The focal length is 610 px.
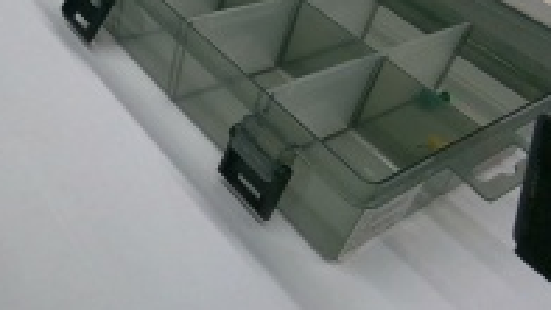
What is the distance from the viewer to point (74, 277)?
186 millimetres

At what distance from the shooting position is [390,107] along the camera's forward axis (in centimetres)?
25.6

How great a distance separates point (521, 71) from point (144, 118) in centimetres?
16.3

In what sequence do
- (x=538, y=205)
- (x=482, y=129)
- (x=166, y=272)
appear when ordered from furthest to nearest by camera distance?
(x=482, y=129)
(x=166, y=272)
(x=538, y=205)

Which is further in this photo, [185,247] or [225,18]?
[225,18]

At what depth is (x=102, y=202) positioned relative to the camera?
0.210 m

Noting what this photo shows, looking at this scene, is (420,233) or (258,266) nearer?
(258,266)

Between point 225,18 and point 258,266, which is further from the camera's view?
point 225,18

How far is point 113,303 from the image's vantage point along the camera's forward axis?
0.603 ft

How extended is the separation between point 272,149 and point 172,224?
0.143ft

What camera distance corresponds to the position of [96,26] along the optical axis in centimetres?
26.2

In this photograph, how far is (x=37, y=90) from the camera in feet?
0.790

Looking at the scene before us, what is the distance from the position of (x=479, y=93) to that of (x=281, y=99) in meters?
0.129

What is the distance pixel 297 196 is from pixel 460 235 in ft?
0.235

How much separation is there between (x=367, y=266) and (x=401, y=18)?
0.146 meters

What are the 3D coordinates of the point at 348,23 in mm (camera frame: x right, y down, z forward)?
(36, -67, 313)

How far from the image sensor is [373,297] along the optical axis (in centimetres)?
21.5

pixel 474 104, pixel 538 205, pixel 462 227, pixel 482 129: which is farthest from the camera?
pixel 474 104

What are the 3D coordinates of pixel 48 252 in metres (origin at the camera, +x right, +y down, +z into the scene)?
(-0.072, 0.032, 0.189)

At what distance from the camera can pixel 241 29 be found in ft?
0.841

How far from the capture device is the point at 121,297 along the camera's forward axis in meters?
0.186

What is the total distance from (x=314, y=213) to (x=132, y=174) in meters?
0.067

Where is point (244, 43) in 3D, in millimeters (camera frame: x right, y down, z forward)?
(-14, -49, 264)
